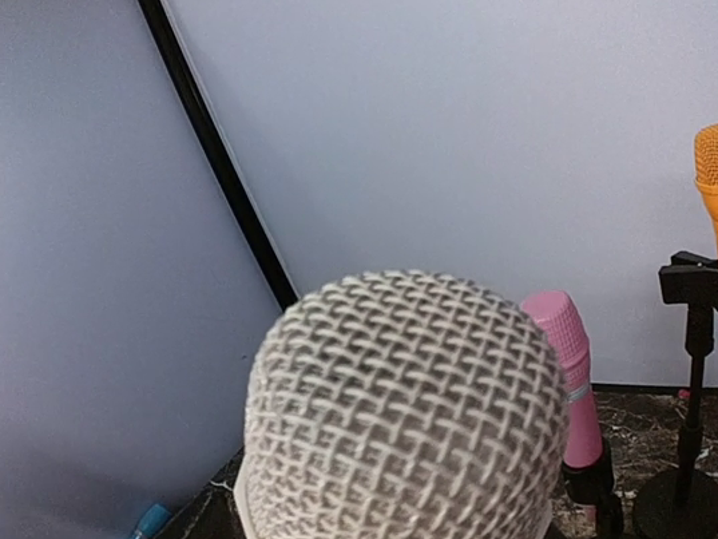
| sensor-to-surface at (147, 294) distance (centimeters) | 73.5 |
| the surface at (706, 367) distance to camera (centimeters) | 49.1 |
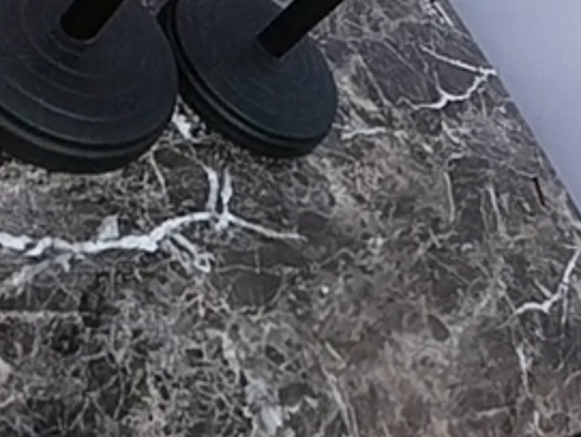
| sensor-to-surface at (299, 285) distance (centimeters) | 32.8 |
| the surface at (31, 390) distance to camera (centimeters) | 22.2 |
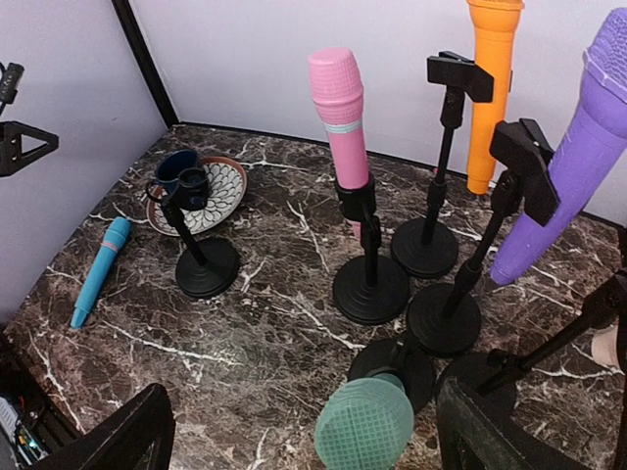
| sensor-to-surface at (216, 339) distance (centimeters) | 46.5 |
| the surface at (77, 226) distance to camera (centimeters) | 71.6 |
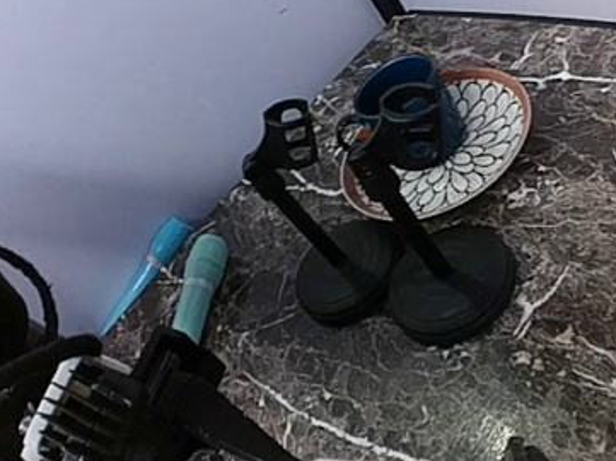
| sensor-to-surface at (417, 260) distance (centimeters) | 49.9 |
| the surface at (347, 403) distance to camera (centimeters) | 46.7 |
